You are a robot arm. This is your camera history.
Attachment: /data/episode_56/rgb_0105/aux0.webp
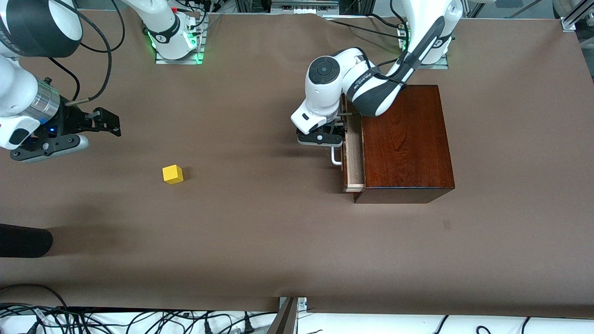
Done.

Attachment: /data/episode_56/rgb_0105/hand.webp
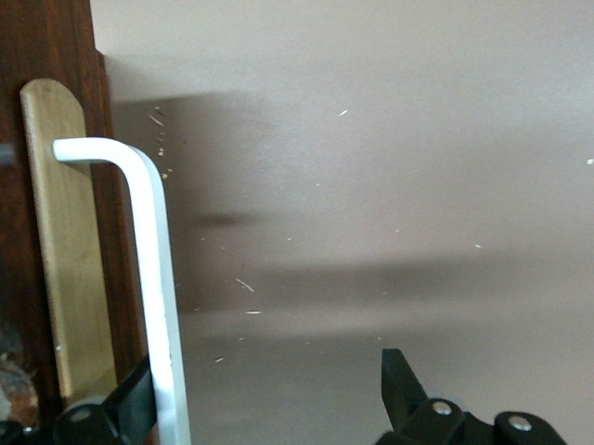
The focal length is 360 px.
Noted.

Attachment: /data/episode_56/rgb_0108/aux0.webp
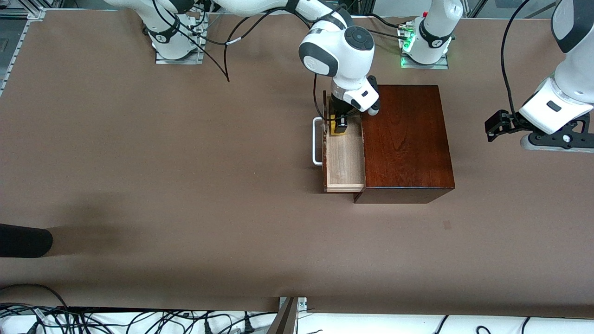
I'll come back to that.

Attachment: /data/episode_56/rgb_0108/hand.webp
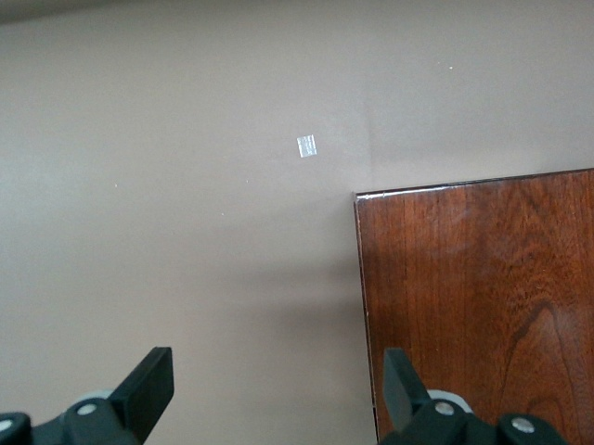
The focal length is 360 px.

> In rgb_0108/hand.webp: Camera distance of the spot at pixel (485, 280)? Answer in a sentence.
Relative to the camera, the spot at pixel (485, 280) sits at a depth of 0.322 m.
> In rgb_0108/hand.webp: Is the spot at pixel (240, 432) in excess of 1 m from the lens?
No.
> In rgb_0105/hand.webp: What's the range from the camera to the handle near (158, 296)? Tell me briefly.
The depth of the handle near (158, 296) is 0.128 m.
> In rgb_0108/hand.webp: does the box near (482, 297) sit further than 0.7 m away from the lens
No.
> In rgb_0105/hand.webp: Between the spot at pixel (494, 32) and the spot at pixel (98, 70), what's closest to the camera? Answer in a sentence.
Out of the spot at pixel (494, 32) and the spot at pixel (98, 70), closest to the camera is the spot at pixel (98, 70).
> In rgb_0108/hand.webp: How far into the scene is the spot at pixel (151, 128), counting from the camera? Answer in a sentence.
The camera sees the spot at pixel (151, 128) at a depth of 0.555 m.
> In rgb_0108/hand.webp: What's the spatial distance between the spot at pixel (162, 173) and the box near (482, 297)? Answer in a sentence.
From the spot at pixel (162, 173) to the box near (482, 297) it is 0.473 m.
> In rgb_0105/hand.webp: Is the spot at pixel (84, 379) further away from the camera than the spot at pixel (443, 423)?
Yes.
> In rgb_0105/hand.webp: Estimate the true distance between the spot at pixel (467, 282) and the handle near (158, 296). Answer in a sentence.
Taking depth into account, the spot at pixel (467, 282) and the handle near (158, 296) are 0.234 m apart.
